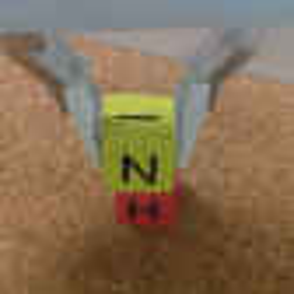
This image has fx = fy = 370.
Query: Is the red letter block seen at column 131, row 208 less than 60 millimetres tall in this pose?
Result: yep
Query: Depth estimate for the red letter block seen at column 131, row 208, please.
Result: approximately 208 millimetres
